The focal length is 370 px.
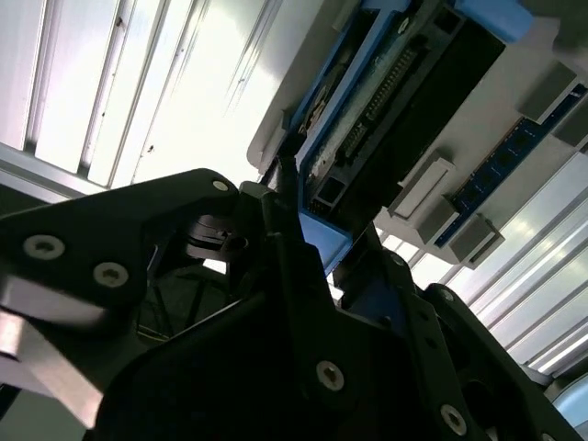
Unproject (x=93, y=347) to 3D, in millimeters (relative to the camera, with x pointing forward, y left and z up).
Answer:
(61, 34, -22)

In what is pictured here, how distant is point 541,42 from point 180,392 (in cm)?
14.9

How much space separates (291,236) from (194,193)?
28 millimetres

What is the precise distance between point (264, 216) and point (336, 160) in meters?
0.028

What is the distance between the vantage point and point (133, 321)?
66 mm

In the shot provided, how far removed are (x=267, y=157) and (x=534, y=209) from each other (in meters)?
0.223

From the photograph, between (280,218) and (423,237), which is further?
(423,237)

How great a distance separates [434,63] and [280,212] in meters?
0.057

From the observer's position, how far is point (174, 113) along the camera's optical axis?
0.845 ft

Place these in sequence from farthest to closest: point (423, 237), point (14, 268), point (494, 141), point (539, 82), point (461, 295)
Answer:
point (461, 295)
point (423, 237)
point (494, 141)
point (539, 82)
point (14, 268)

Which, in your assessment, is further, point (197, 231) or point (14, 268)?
point (197, 231)

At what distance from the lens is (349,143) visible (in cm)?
10.9

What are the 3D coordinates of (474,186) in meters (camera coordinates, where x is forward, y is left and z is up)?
(0.265, -0.133, 0.023)

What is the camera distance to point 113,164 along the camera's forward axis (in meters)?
0.278

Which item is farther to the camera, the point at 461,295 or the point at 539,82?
the point at 461,295

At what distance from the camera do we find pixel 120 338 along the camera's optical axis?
6.5 centimetres

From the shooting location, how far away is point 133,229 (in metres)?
0.077

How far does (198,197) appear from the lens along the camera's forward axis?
0.314 feet

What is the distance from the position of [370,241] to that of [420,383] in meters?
0.064

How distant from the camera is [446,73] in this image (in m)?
0.094

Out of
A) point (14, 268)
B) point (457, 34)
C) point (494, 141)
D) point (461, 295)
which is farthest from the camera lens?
point (461, 295)

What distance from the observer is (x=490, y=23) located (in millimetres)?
87

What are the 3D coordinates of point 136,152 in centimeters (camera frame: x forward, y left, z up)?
(27.3, 11.7, 5.0)
